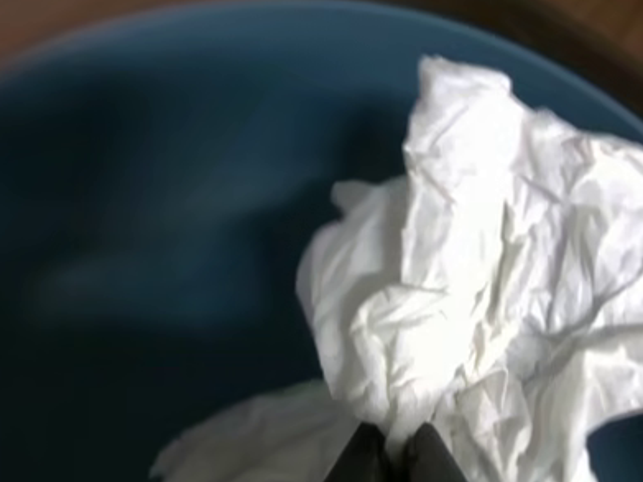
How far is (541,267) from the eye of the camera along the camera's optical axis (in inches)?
3.74

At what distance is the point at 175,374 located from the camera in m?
0.141

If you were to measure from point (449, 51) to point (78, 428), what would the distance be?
0.126 meters

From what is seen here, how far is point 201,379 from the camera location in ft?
0.458

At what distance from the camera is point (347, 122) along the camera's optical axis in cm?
14.0

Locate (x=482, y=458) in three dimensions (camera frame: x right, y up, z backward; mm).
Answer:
(28, -37, -87)

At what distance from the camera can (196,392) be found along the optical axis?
138mm

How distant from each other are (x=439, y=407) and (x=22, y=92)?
114 millimetres

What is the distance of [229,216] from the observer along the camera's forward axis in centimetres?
15.2

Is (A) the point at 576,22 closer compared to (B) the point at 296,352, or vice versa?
(B) the point at 296,352

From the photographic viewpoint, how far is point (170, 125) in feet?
0.470

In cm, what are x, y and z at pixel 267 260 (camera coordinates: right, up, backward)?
(-1.4, -0.6, -15.1)

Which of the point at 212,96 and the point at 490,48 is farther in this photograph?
the point at 212,96

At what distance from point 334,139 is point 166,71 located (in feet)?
0.142

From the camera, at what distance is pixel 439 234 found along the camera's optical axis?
0.093 metres

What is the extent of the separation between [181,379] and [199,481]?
26mm

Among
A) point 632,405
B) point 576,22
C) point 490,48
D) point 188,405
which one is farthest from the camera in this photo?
point 576,22

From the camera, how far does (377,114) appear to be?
0.447 ft

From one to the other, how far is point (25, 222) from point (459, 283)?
108 mm

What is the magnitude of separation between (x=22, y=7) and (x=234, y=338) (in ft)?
0.487

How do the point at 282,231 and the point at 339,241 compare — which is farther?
the point at 282,231

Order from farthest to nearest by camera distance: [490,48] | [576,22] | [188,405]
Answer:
[576,22]
[188,405]
[490,48]

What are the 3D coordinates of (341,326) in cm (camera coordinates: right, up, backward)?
(0.4, -1.5, -9.2)
